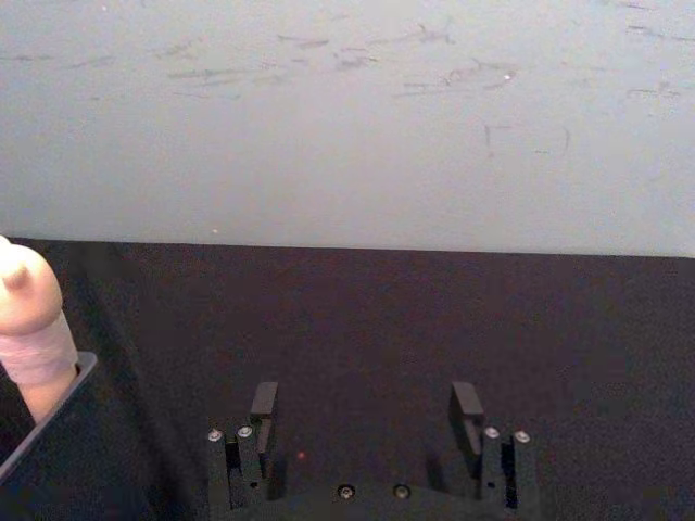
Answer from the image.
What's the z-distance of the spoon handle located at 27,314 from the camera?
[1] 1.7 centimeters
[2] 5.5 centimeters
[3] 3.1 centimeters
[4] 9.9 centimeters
4
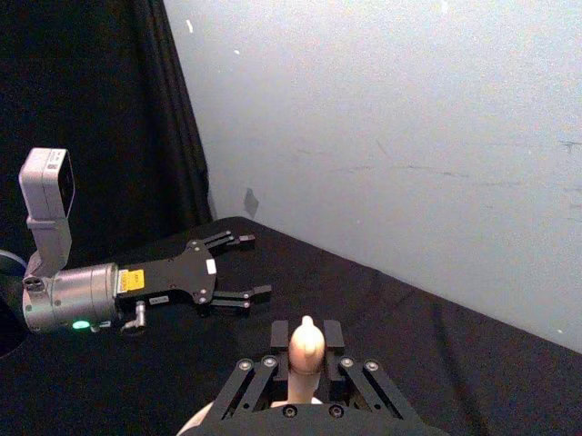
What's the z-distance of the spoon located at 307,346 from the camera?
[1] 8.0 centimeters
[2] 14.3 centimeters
2
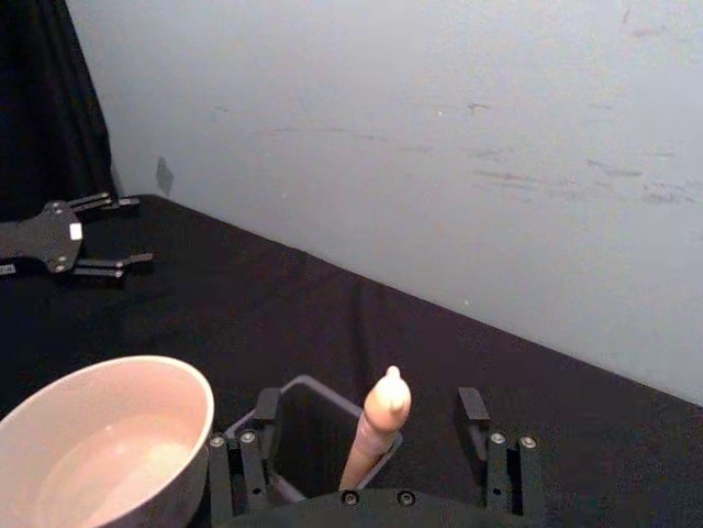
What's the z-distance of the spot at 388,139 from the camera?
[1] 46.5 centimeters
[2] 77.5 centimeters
1
